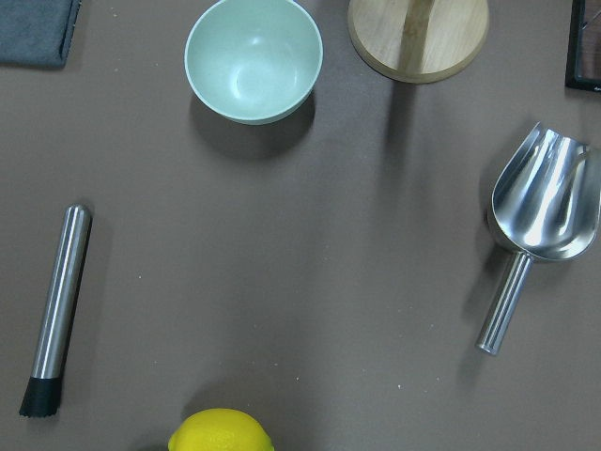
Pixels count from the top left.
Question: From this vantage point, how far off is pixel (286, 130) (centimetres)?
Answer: 46.3 cm.

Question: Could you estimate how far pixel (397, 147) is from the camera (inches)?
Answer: 17.8 in.

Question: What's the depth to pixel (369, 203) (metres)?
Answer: 0.445 m.

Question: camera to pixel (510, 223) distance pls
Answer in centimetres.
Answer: 40.5 cm.

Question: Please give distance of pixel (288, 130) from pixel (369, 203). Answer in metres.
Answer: 0.116 m.

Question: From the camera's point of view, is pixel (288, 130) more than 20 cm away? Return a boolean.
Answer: True

